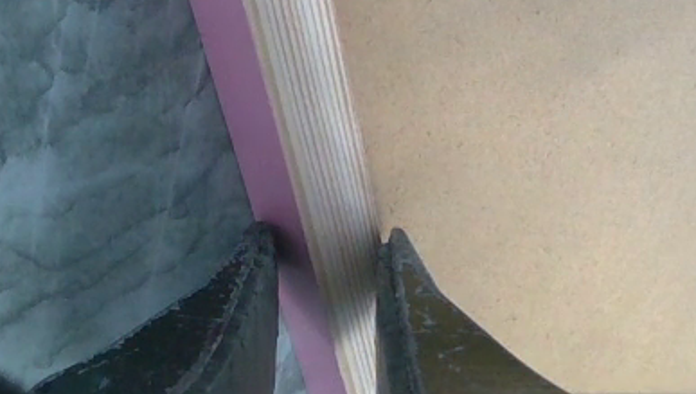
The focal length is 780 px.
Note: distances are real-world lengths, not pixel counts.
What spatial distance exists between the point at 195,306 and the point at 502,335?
117mm

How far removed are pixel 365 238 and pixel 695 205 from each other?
0.460 ft

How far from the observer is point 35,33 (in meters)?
0.12

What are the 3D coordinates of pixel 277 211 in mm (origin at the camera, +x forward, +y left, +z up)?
(144, 13, -2)

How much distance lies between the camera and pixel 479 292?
189 mm

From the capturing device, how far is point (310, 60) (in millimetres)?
128

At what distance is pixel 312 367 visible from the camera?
0.556ft

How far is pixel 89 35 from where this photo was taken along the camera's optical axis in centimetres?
12.0

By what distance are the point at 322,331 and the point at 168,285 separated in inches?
1.28

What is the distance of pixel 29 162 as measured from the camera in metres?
0.12

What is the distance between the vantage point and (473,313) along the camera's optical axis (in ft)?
0.63

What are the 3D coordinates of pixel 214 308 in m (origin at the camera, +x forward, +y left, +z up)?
(0.100, 0.017, -0.014)

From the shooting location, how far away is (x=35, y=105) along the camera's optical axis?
0.392 ft

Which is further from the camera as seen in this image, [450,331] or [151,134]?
[151,134]

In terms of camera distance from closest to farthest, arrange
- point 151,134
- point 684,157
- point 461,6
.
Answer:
point 151,134
point 461,6
point 684,157

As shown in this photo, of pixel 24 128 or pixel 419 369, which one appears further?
pixel 24 128

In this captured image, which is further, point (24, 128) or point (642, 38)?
point (642, 38)

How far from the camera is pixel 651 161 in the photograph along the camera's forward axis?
0.712ft

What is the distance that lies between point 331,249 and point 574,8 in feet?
0.27

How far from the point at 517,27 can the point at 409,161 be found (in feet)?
0.12

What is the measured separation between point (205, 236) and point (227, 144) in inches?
0.71

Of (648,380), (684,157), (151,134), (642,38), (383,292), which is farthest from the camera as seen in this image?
(648,380)

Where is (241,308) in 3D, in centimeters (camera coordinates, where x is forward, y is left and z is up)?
(10.1, 1.4, -1.4)
